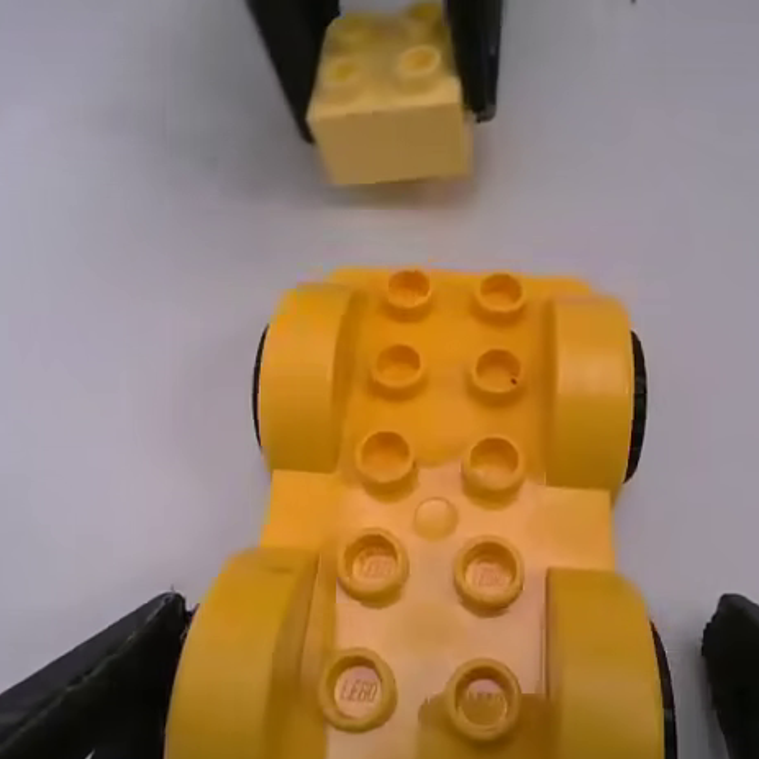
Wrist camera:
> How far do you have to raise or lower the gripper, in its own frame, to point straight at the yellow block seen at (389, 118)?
67 mm up.
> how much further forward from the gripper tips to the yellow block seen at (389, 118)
Approximately 70 mm.
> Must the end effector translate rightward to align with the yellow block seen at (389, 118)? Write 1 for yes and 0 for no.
0
